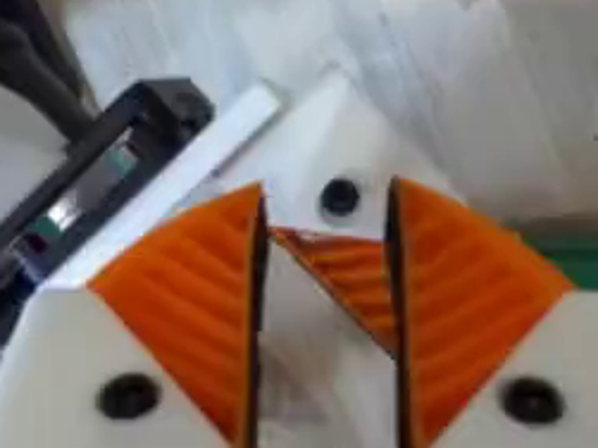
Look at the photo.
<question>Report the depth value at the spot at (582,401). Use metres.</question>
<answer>0.12</answer>
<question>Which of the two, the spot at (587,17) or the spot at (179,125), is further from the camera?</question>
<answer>spot at (587,17)</answer>
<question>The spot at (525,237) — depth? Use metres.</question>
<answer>0.38</answer>
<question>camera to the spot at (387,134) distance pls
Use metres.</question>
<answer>0.21</answer>
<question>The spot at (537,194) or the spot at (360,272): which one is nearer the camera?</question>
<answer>spot at (360,272)</answer>
